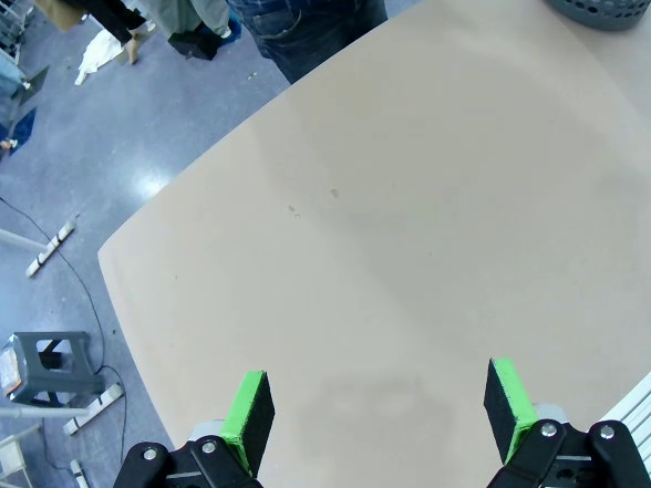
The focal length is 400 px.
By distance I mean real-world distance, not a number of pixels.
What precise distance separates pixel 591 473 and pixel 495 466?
348 millimetres

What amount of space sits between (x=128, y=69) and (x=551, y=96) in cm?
236.8

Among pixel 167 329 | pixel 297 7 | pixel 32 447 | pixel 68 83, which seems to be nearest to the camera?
pixel 167 329

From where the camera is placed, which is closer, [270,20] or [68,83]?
[270,20]

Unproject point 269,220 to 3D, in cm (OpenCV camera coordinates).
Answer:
(-7.1, -3.0, 50.5)

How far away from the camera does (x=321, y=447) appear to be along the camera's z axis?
41.5cm

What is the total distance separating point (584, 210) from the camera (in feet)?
1.274

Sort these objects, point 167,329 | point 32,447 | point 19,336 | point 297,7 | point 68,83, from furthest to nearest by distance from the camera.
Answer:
point 68,83, point 32,447, point 19,336, point 297,7, point 167,329

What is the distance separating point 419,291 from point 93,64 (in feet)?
8.830

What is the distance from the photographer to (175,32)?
71.78 inches

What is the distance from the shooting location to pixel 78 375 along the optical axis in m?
1.477

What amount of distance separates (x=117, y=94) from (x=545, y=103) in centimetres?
230.4

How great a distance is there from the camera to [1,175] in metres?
2.329

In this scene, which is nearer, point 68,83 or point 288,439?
point 288,439

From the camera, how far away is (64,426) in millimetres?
1578

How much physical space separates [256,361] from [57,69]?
319.1cm

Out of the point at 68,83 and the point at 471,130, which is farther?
the point at 68,83

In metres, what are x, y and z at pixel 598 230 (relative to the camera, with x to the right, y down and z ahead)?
(0.307, -0.015, 0.378)

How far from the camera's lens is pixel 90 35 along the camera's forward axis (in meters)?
2.377

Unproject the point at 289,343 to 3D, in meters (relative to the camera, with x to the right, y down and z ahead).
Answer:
(-0.042, 0.116, 0.457)

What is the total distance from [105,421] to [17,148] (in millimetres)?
2170

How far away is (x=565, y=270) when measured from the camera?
382mm

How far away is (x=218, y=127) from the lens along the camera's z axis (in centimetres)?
171.2
